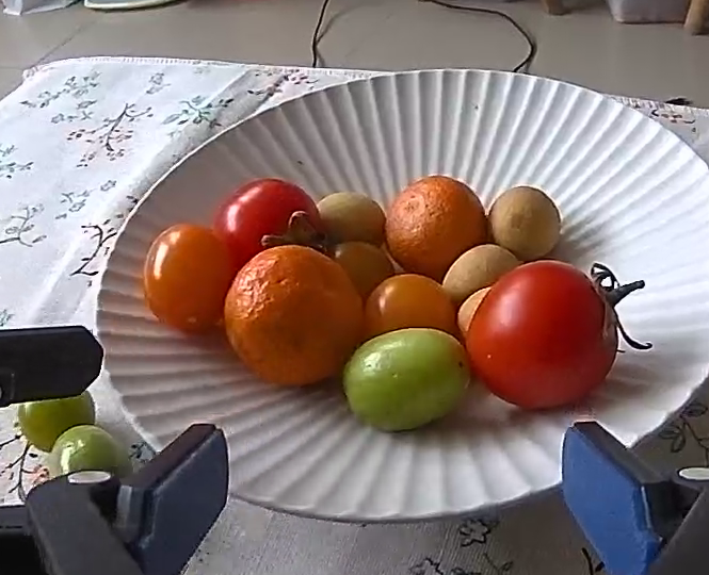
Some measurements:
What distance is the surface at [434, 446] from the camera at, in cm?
21.0 centimeters.
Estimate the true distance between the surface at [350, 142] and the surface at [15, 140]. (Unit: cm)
23.0 centimeters.
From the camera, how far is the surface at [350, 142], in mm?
319 millimeters.
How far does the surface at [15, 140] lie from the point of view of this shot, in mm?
432 millimeters.
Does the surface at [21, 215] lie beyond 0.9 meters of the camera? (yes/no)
No.
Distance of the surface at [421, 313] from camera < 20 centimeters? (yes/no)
No.
